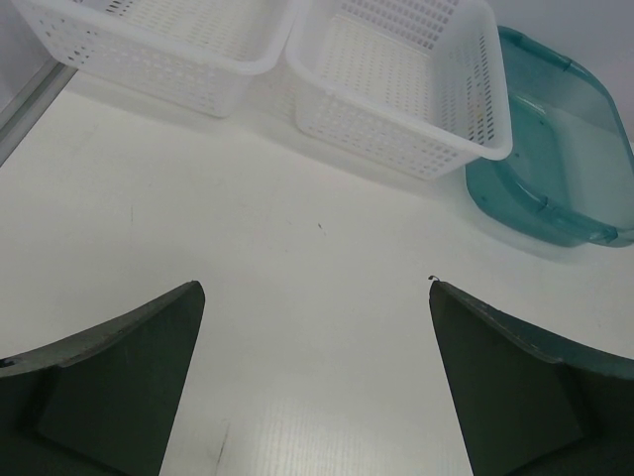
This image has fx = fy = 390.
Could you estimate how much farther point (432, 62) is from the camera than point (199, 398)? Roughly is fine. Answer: 31 cm
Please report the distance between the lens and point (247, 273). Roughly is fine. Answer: 37 cm
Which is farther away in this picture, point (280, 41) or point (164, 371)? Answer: point (280, 41)
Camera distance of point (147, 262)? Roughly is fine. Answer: 35 cm
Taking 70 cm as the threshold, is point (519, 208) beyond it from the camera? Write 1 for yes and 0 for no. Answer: 0
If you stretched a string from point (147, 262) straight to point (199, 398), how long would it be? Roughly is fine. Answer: 13 cm
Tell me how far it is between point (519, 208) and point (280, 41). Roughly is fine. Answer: 32 cm
